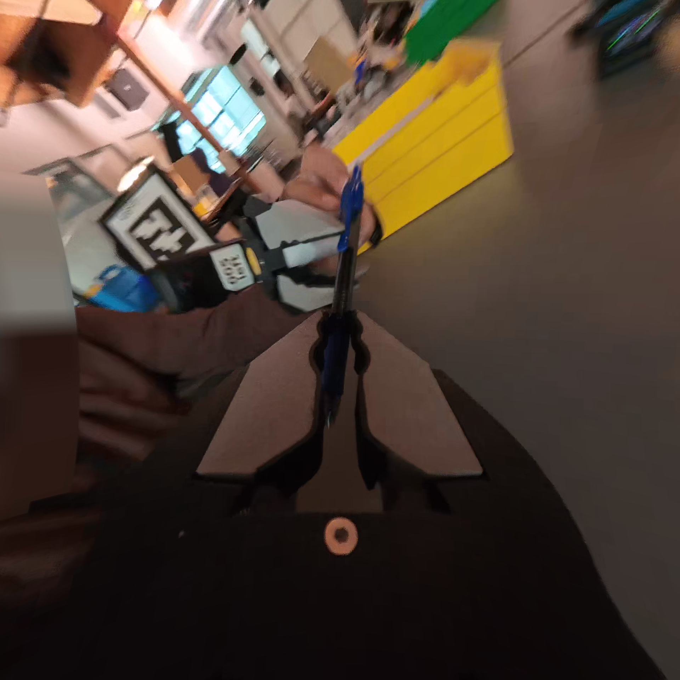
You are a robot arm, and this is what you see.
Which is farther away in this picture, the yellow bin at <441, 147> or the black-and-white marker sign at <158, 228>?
The black-and-white marker sign.

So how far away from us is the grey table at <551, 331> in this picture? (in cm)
18.8cm.

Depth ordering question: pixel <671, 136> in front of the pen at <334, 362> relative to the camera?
Nope.

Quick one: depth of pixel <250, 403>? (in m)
0.081m.

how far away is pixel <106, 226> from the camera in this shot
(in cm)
79.9cm.

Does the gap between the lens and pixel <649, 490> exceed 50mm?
Yep.

